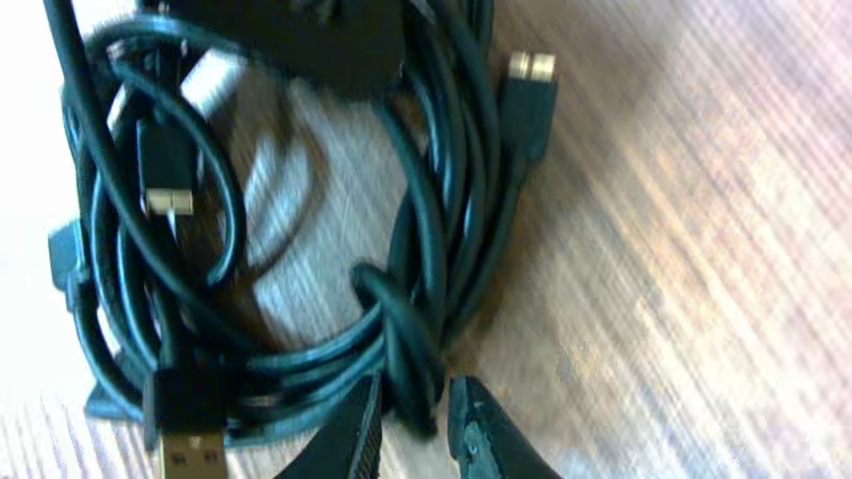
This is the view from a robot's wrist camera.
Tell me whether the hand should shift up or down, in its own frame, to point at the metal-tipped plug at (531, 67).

up

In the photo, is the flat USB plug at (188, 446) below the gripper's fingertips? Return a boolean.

true

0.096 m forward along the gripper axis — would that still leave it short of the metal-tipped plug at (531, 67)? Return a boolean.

false

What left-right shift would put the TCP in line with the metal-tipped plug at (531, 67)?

right: 2.9 cm

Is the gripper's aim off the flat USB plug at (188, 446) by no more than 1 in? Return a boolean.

false

